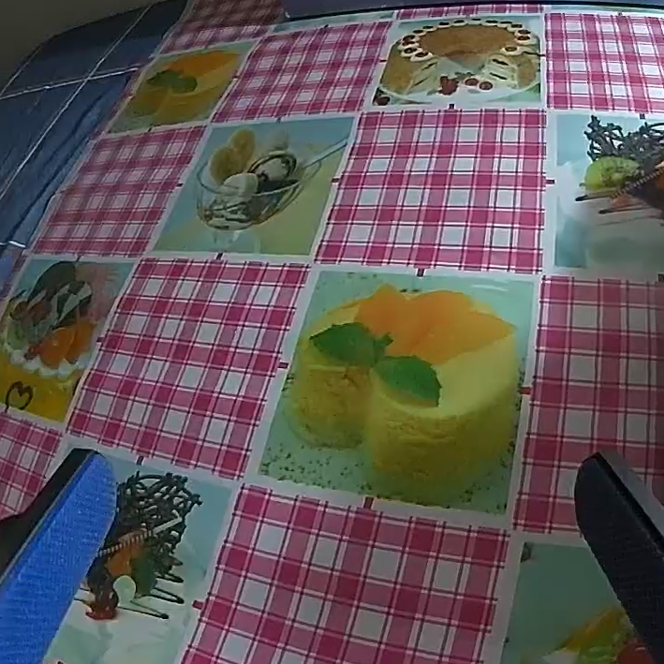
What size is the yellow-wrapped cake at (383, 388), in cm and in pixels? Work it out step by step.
Actual span ≈ 10.8 cm
Opposite edges: (293, 377), (517, 405)
Span in pixels = √((517 - 293)² + (405 - 377)²) = 226 px
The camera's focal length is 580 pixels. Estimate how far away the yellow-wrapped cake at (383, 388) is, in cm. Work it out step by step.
Depth = focal length × actual span / span in pixels = 580 × 10.8 / 226 = 27.7 cm
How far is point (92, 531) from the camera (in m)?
0.095
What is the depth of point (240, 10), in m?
0.532
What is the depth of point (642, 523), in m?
0.078
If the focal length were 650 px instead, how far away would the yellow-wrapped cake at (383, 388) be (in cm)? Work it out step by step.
Depth = focal length × actual span / span in pixels = 650 × 10.8 / 226 = 31.1 cm
